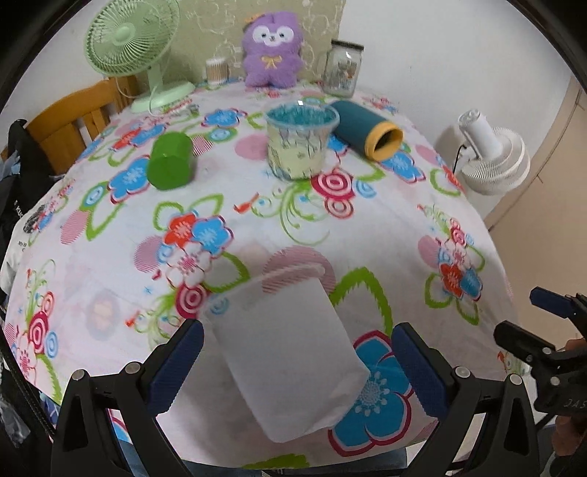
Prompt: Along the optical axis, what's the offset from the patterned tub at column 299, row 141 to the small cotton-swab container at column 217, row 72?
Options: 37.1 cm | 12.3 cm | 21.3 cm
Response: 21.3 cm

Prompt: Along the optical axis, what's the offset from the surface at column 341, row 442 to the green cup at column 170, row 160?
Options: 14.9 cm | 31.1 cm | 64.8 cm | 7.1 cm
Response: 7.1 cm

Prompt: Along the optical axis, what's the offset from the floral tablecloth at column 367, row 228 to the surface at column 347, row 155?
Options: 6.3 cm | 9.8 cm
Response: 6.3 cm

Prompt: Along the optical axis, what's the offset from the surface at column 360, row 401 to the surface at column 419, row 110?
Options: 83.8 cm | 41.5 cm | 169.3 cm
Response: 41.5 cm

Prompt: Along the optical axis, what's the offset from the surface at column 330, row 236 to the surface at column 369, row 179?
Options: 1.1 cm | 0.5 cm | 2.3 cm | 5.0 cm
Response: 5.0 cm

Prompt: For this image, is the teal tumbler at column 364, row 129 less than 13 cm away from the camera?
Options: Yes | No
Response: No

